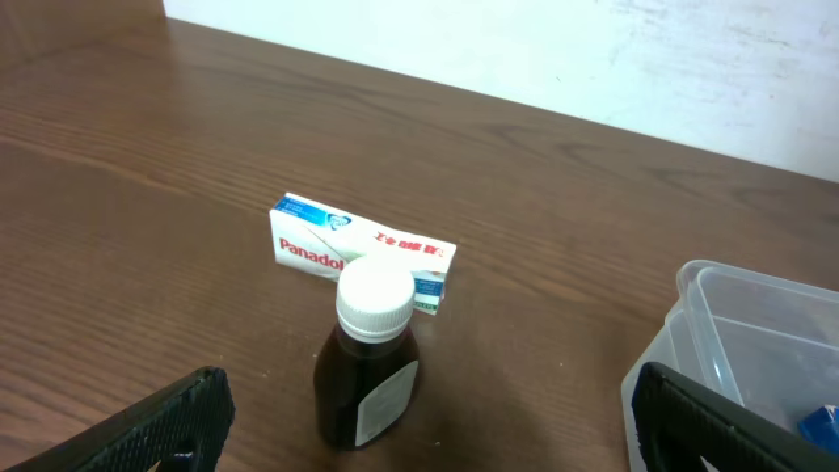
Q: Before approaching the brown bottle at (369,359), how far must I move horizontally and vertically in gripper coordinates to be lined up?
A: Left: 2.1 cm, down: 4.7 cm.
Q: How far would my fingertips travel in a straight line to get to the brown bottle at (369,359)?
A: 8.0 cm.
